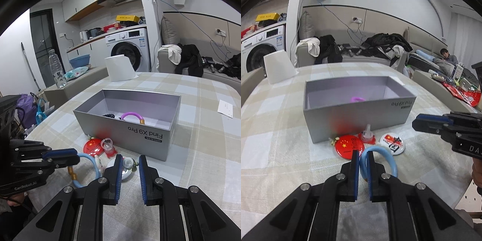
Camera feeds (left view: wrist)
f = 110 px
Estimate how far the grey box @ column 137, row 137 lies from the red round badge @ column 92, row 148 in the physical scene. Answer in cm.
9.2 cm
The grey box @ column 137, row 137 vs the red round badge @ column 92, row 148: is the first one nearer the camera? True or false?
true
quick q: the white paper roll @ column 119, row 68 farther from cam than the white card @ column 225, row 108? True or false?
true
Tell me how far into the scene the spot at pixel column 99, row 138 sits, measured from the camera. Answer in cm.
22.1 cm
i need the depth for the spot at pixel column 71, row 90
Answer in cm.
51.7 cm
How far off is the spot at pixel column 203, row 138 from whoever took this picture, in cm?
17.0 cm
